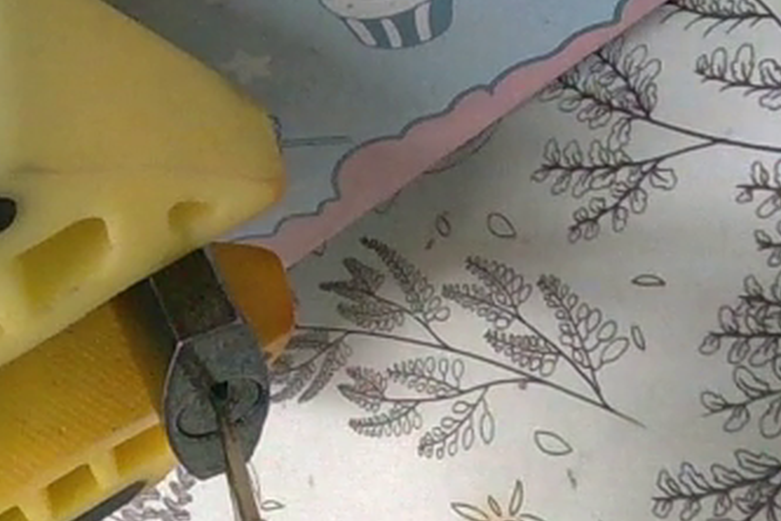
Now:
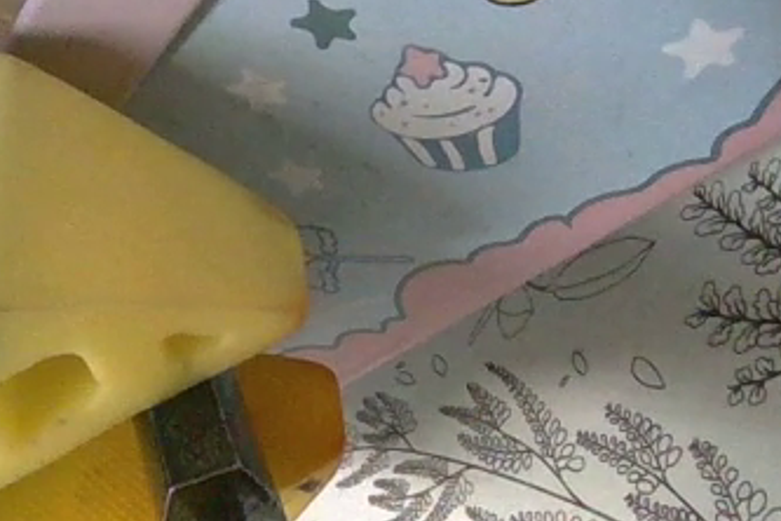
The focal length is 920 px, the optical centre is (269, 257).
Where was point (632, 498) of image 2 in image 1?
[490, 335]
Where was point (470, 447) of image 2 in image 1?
[348, 315]
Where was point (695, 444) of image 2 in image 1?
[542, 280]
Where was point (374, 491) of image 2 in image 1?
hidden
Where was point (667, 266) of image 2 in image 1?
[515, 131]
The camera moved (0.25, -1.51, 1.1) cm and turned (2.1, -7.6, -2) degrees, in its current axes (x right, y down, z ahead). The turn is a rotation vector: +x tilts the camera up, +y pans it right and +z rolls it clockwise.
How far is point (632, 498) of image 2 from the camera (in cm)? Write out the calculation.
Same point in image 1: (490, 335)
Lens distortion: small
Without the rotation = (490, 335) rotated by (-2.1, 7.6, 2) degrees = (622, 383)
Disparity in y = 383 - 498 = -115 px
Pixels from centre = 383 - 257 = 126 px
Depth = (focal length · move down - pixels from centre · move ahead) / disparity = (920 · (-1.51) - 126 · 1.1) / (-115) = (-1389.2 - 138.6) / (-115) = -1527.8 / (-115) = 13.3 cm
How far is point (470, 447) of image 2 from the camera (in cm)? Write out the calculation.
Same point in image 1: (348, 315)
Lens distortion: small
Without the rotation = (348, 315) rotated by (-2.1, 7.6, 2) degrees = (471, 355)
Disparity in y = 355 - 447 = -92 px
Pixels from centre = 355 - 257 = 98 px
Depth = (focal length · move down - pixels from centre · move ahead) / disparity = (920 · (-1.51) - 98 · 1.1) / (-92) = (-1389.2 - 107.8) / (-92) = -1497 / (-92) = 16.3 cm
